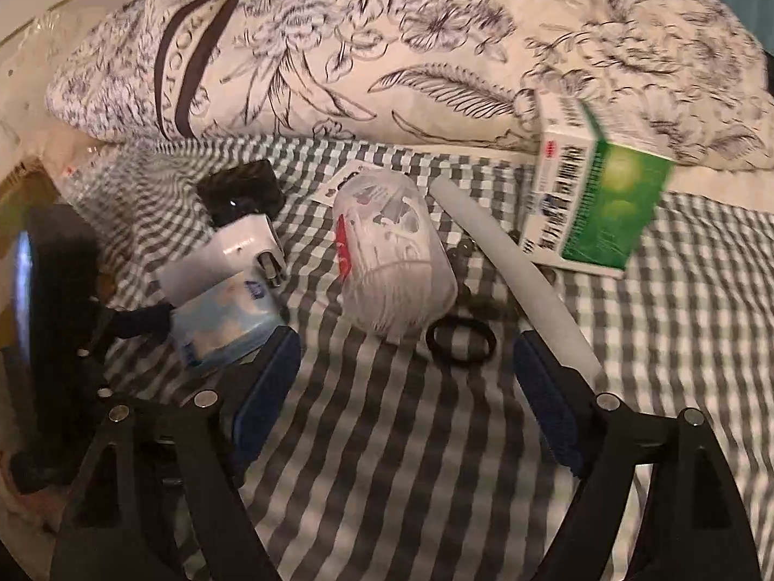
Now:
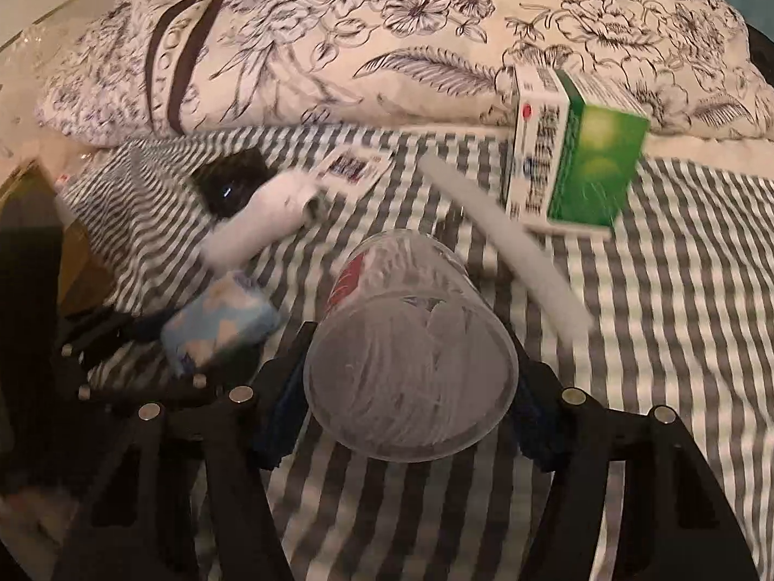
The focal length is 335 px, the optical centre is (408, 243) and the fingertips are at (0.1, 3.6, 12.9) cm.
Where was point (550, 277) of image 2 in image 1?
[559, 316]
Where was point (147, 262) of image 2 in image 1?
[149, 272]
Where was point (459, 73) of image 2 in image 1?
[476, 93]
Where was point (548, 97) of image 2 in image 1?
[571, 134]
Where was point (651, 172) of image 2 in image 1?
[666, 208]
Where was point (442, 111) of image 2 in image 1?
[457, 132]
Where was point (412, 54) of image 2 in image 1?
[429, 71]
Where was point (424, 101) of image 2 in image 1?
[439, 120]
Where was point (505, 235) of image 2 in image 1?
[518, 270]
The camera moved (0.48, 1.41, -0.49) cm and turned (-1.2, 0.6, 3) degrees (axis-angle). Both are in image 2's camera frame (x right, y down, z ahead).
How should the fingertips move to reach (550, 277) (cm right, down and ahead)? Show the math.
Same point in image 1: (559, 316)
Lens distortion: too large to triangulate
Depth by eye ≈ 18.1 cm
Right of the camera ≈ 8.2 cm
Down from the camera ≈ 2.0 cm
Offset = (right, down, depth) − fingertips = (8.2, 2.0, 18.1) − (0.1, 3.6, 12.9) = (8.1, -1.6, 5.2) cm
Between the fingers? no
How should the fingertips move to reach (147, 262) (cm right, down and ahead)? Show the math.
Same point in image 1: (149, 272)
Lens distortion: too large to triangulate
Depth by eye ≈ 22.8 cm
Right of the camera ≈ -22.9 cm
Down from the camera ≈ 1.7 cm
Offset = (right, down, depth) − fingertips = (-22.9, 1.7, 22.8) − (0.1, 3.6, 12.9) = (-23.0, -1.9, 9.9) cm
Between the fingers? no
